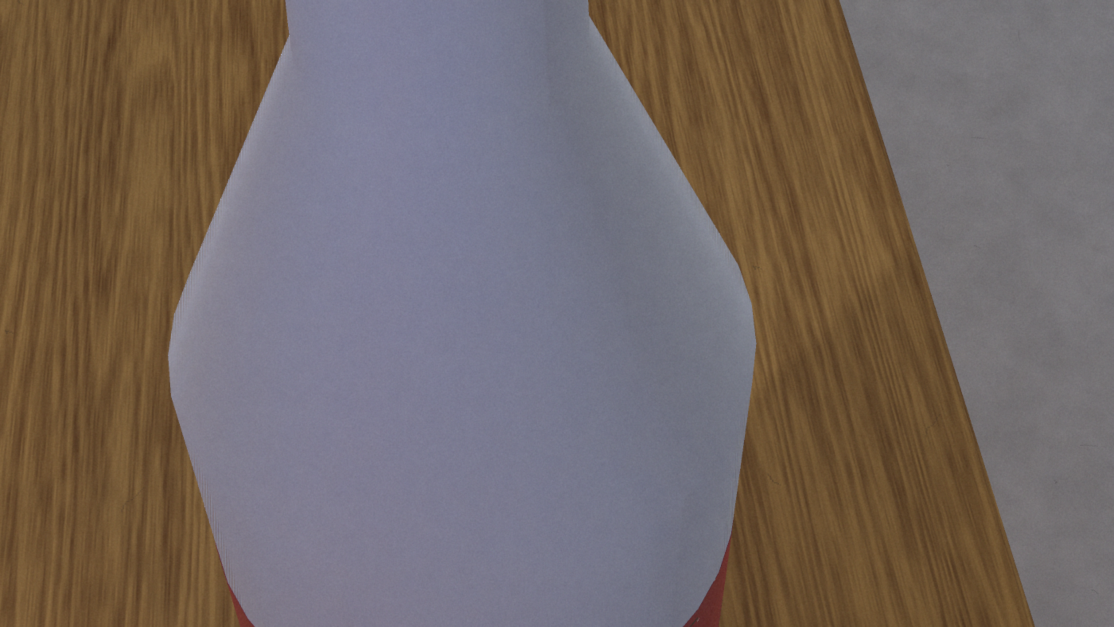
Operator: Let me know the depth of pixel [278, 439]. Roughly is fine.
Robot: 201 mm.
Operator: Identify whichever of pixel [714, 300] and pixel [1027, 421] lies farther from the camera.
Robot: Pixel [1027, 421].
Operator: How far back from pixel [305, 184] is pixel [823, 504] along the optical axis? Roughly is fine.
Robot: 243 mm.
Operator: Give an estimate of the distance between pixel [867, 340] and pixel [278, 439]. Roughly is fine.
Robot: 283 mm.
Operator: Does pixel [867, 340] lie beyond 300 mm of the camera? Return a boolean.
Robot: True
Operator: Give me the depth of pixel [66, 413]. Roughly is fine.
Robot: 446 mm.
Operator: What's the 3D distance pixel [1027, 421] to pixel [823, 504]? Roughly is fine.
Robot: 967 mm.
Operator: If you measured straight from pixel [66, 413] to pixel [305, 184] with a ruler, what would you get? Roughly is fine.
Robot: 282 mm.
